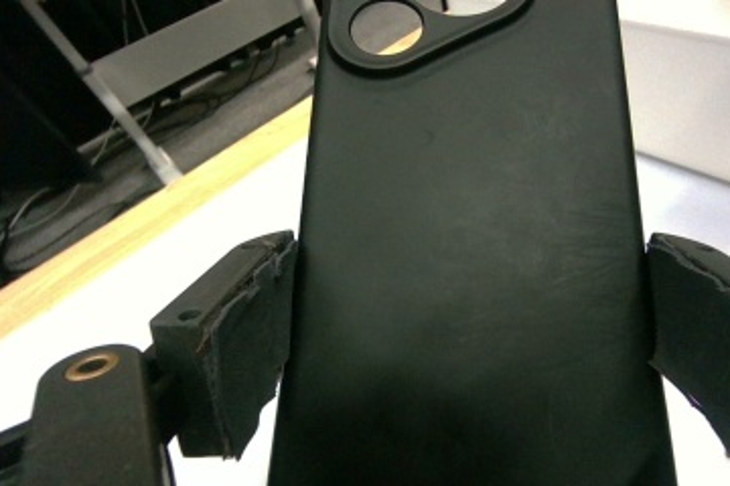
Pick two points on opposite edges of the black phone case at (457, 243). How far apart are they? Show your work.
Actual size ≈ 6.8 cm
Edge pixels: (301, 243), (641, 243)
Size in pixels = 641 - 301 = 340 px
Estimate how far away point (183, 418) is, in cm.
6.5
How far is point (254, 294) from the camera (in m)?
0.07
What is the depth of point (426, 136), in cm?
9.3
